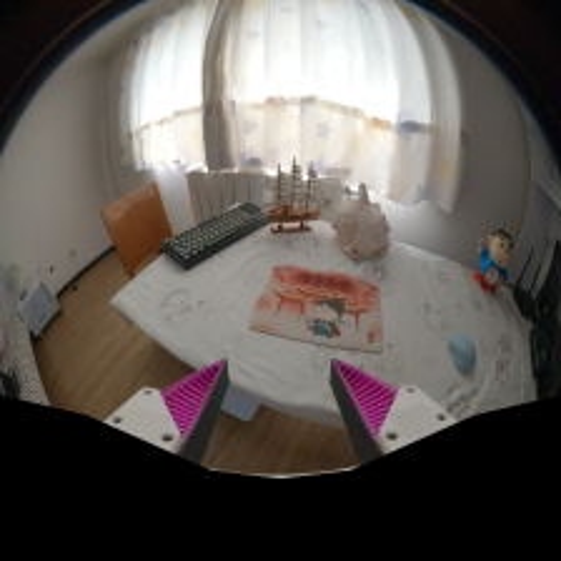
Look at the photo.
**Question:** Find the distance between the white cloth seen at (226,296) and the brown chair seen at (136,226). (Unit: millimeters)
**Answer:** 760 mm.

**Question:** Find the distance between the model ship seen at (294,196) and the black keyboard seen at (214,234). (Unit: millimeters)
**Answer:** 251 mm.

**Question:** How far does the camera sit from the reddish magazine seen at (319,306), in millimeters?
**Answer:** 447 mm.

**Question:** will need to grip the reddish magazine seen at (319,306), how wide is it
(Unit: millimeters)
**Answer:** 262 mm.

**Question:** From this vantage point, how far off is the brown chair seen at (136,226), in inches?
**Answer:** 33.9 in.

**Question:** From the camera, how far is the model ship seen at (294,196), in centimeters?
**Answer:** 59.9 cm.

